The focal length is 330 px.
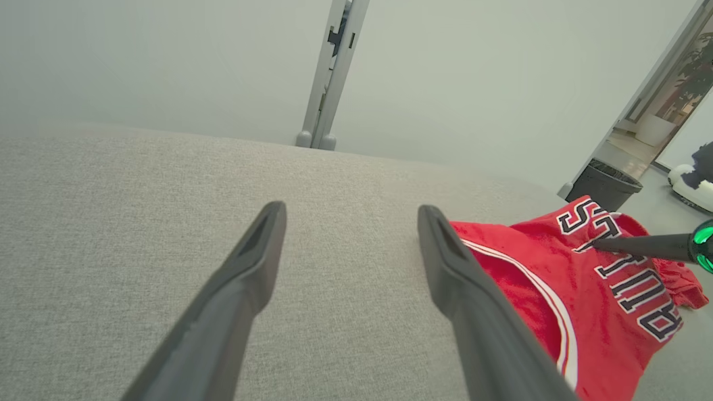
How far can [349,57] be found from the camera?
794 mm

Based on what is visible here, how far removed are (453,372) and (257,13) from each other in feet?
2.386

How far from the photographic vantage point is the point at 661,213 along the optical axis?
2.276 metres

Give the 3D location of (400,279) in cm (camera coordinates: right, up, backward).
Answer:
(4.1, -7.4, -31.2)

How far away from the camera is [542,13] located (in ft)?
2.843

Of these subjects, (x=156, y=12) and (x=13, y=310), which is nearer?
(x=13, y=310)

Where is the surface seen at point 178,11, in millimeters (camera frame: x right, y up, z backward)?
(-353, 374, -622)

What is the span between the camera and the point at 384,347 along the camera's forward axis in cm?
25.1

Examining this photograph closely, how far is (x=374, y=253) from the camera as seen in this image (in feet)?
1.081

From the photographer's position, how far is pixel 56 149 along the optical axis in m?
0.313

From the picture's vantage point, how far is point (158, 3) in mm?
603

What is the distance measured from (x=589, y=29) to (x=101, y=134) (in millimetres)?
1181

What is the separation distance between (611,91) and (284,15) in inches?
41.01

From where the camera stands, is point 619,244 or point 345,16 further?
point 345,16

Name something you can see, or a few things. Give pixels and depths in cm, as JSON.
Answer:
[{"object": "garment", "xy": [584, 288], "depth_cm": 32.4}]

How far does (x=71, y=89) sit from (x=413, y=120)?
0.812 m

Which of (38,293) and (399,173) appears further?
(399,173)

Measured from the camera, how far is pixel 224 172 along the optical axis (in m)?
0.365
